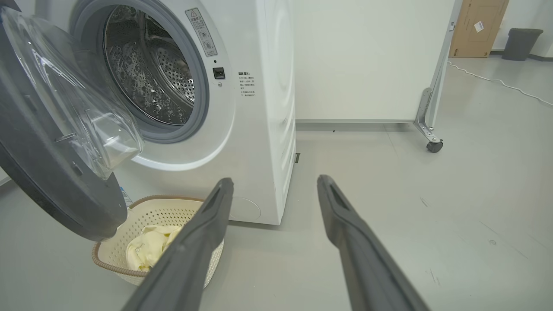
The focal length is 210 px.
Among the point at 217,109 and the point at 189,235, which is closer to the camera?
the point at 189,235

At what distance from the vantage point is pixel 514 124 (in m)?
1.055

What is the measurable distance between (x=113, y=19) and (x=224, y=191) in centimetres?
62.7

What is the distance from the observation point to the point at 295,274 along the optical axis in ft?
1.809

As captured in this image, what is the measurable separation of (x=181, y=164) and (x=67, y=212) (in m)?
0.347

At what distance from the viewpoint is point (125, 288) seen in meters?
0.556

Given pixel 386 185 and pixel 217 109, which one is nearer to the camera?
pixel 217 109

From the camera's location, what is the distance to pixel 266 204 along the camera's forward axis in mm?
599

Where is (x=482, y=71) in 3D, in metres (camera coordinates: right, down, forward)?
(1.840, -0.736, 1.833)

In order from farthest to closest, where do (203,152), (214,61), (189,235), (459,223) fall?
(459,223) > (203,152) > (214,61) > (189,235)

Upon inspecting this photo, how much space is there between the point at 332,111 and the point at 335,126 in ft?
0.482

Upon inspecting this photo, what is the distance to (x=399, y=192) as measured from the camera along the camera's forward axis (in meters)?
0.754

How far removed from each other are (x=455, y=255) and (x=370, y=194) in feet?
0.920

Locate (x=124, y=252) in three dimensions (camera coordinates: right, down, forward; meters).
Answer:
(-0.398, 0.260, 0.558)

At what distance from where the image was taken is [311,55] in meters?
0.949

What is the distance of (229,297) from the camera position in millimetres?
520

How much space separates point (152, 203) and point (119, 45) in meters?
0.439

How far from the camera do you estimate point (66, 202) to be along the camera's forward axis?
25.0cm

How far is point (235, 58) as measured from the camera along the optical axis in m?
0.387

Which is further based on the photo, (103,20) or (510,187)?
(510,187)

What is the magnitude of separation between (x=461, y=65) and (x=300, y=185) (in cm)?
232.9

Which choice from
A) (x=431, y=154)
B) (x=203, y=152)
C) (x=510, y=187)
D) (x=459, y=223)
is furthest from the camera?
(x=431, y=154)

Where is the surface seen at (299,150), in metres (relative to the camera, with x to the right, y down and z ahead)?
(0.116, -0.017, 1.030)
